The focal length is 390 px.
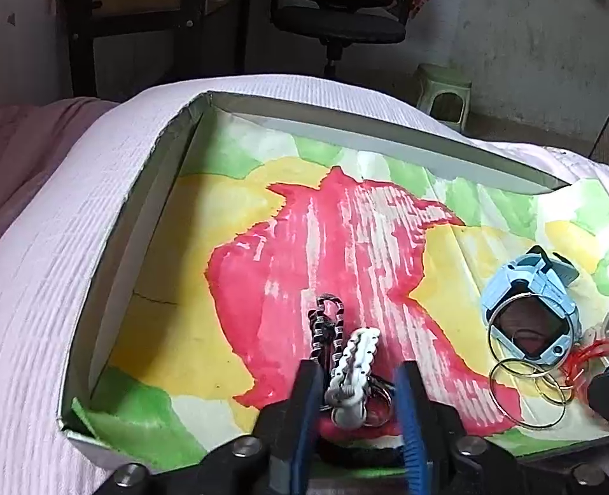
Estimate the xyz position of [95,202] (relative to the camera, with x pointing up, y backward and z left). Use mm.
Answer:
(30, -223, 134)

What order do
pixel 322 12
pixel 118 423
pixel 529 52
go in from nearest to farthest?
1. pixel 118 423
2. pixel 322 12
3. pixel 529 52

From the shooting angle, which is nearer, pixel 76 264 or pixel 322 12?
pixel 76 264

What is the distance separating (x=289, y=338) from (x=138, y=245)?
8.0 cm

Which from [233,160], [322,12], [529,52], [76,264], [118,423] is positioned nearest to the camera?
[118,423]

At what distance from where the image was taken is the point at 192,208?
0.695ft

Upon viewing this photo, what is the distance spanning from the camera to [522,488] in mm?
55

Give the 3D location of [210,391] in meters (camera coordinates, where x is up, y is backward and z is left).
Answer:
(-0.051, -0.132, 0.035)

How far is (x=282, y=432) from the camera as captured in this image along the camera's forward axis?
0.272 feet

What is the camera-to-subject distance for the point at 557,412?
0.491 feet

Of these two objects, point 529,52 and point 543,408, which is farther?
point 529,52

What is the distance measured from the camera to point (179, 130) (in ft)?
0.75

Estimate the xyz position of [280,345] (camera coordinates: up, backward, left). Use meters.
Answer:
(-0.040, -0.159, 0.010)

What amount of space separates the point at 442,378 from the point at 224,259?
0.386ft

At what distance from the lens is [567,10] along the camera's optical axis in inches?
60.58

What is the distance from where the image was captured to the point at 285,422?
3.44 inches

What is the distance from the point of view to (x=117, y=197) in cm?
22.6

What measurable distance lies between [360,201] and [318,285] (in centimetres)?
8.2

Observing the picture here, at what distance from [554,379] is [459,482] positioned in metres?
0.14

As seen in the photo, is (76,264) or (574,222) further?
(574,222)

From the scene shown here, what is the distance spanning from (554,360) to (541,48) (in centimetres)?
231.2

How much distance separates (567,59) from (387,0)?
1221mm

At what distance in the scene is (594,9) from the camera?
4.885 feet
